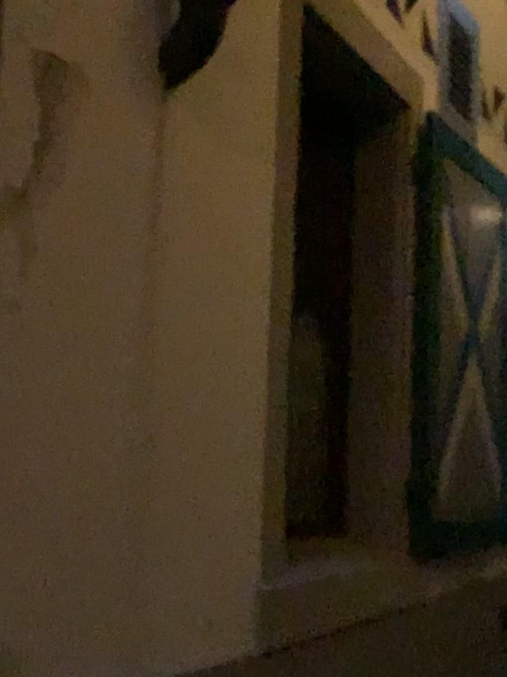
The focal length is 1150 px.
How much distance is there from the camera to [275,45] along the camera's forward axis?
289 cm

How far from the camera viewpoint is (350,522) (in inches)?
150

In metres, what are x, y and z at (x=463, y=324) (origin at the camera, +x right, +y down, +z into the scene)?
(0.76, -0.05, 4.19)

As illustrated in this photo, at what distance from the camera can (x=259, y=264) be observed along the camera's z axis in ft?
9.12

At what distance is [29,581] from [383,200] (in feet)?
7.49

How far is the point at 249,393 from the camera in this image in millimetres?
2740

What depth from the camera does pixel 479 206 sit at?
440cm

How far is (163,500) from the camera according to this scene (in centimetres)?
239

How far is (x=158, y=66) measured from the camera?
2.34 m

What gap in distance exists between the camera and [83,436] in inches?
83.4

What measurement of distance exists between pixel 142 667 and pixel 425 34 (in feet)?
8.68

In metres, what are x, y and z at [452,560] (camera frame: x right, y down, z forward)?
(0.73, 0.81, 4.18)

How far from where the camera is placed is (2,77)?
193 cm

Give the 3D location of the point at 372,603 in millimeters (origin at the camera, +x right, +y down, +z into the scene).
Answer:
(354, 786, 3407)
